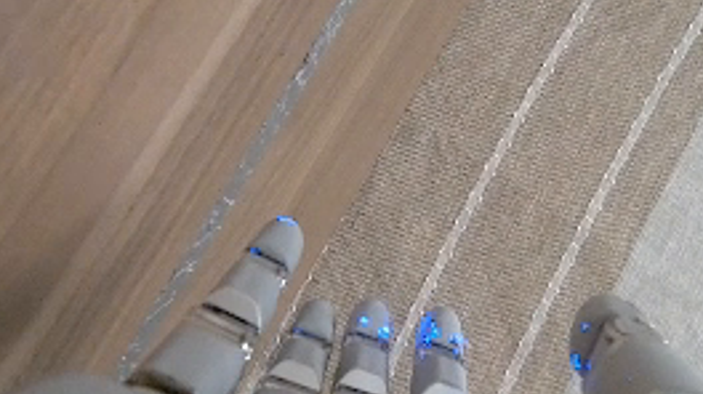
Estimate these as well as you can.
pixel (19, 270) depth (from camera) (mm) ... 186
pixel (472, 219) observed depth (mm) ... 573
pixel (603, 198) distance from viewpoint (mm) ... 578
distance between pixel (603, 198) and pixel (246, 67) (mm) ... 434
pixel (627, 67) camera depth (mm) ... 614
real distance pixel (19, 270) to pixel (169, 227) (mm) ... 77
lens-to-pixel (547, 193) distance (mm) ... 580
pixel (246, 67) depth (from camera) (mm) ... 259
